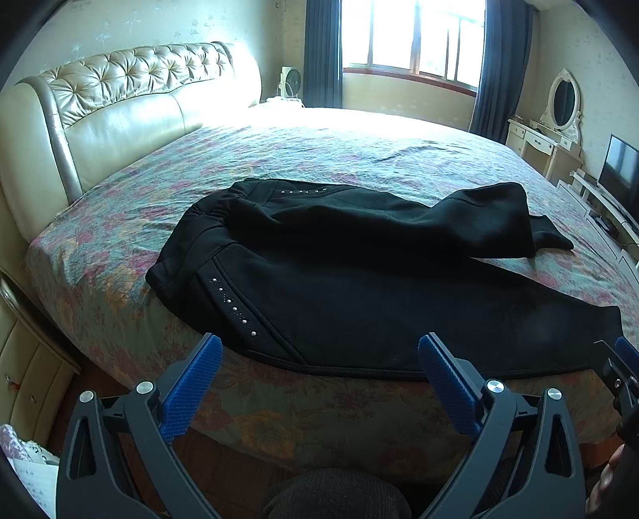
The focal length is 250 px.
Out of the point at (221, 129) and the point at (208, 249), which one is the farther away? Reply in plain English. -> Of the point at (221, 129) and the point at (208, 249), the camera is farther from the point at (221, 129).
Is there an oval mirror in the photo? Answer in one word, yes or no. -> Yes
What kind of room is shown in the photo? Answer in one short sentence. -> It is a bedroom.
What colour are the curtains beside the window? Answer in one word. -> Blue
